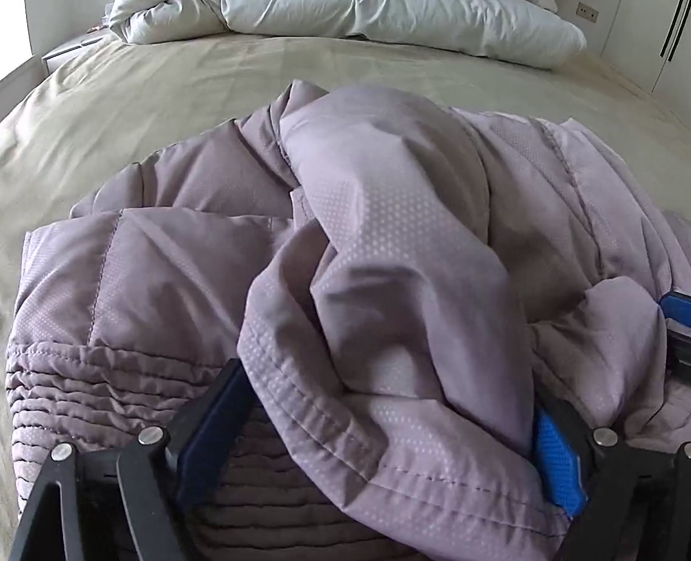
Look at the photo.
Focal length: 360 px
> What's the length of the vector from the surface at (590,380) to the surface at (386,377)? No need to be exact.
approx 7cm
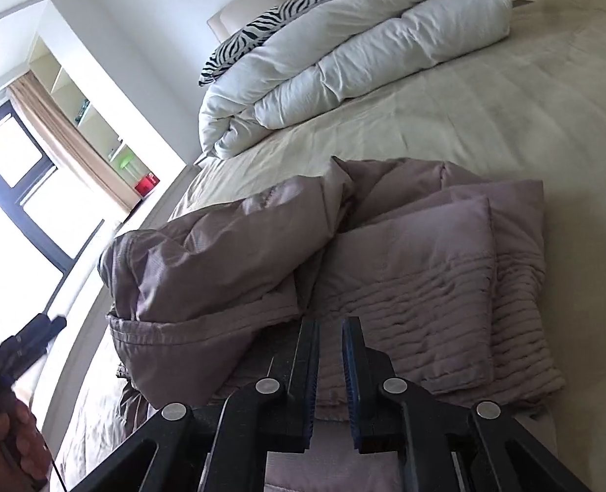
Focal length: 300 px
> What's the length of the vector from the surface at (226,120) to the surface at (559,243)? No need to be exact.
approx 88cm
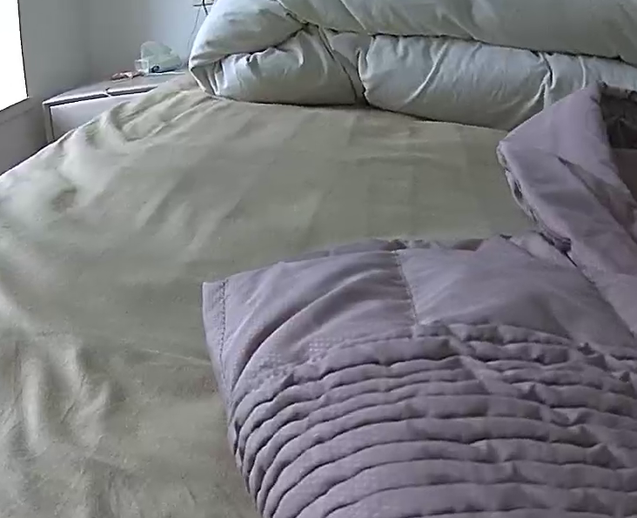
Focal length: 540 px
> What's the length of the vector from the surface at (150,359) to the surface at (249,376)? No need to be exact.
approx 10cm
